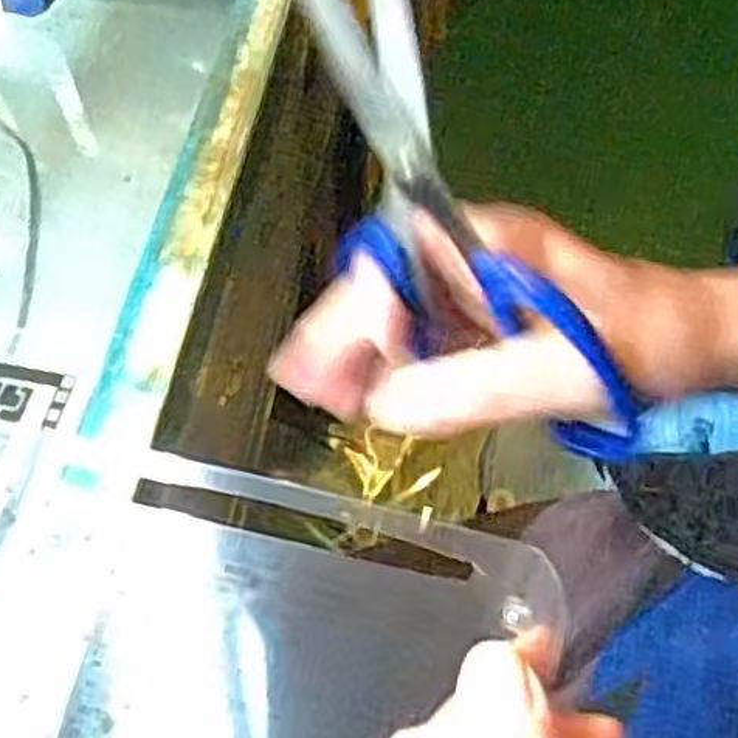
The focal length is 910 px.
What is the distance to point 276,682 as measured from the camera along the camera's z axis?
0.752ft

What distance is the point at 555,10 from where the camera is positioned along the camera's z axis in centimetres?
148.3

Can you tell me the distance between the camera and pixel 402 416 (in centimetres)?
26.0

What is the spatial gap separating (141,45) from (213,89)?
267mm

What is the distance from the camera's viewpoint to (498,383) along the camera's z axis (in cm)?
26.0

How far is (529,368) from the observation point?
0.260 meters

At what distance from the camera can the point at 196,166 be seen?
0.340 m

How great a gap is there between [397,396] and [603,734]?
0.096 m

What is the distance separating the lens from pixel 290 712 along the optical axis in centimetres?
22.6

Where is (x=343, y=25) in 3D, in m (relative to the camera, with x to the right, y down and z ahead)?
(-0.006, -0.086, 0.219)

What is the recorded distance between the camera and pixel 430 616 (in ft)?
0.757

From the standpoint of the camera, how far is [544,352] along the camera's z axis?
0.856 ft

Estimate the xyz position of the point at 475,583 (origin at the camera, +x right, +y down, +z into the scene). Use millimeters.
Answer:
(27, 50, 231)

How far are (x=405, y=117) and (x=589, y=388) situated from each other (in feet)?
0.302

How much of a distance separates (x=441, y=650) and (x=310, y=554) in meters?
0.038

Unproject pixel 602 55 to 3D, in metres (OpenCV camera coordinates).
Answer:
(0.404, -0.540, 1.471)

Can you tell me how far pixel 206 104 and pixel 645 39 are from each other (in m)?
1.338
